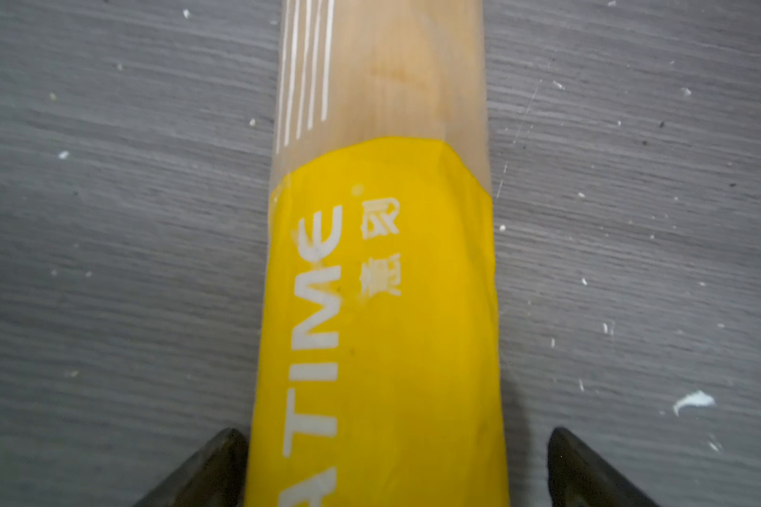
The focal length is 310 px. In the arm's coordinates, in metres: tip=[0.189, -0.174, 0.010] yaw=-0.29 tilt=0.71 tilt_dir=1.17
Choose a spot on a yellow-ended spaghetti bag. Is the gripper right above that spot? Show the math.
Yellow-ended spaghetti bag: pixel (377, 467)
Where the gripper would land: (388, 449)
Gap right in the image ≈ -0.006 m
Gap up in the image ≈ 0.007 m, ignoring height (the point only appears below the landing spot because of the viewpoint)
Image right, in the arm's axes = (cos(yaw), sin(yaw)) = (cos(-0.29), sin(-0.29)) = (0.958, -0.286)
Image up, in the arm's axes = (-sin(yaw), cos(yaw)) = (0.286, 0.958)
Move = gap right · image right + gap up · image up = -0.006 · (0.958, -0.286) + 0.007 · (0.286, 0.958) = (-0.004, 0.008) m
New position = tip + move = (0.189, -0.174) + (-0.004, 0.008) = (0.185, -0.166) m
Length of the move = √((-0.004)² + 0.008²) = 0.009 m
Lined up (within 0.02 m)? 0.009 < 0.02, so yes
